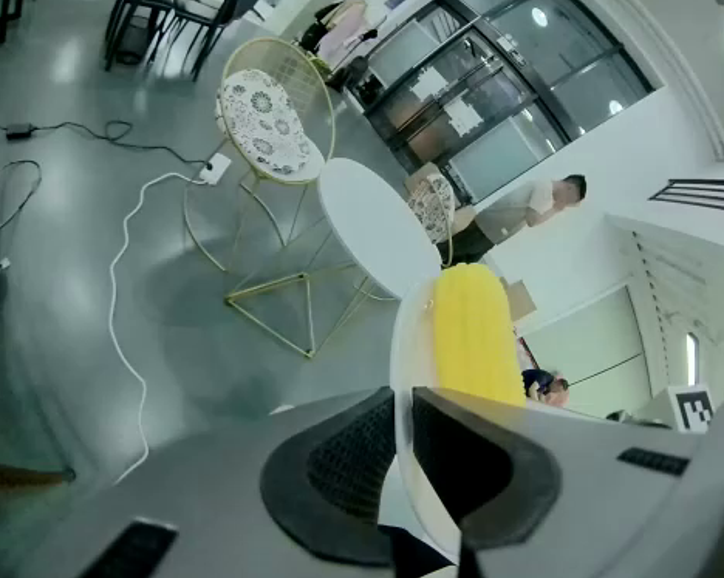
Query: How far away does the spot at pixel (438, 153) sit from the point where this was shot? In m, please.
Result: ~3.40 m
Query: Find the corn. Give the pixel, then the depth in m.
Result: (472, 336), 0.12 m
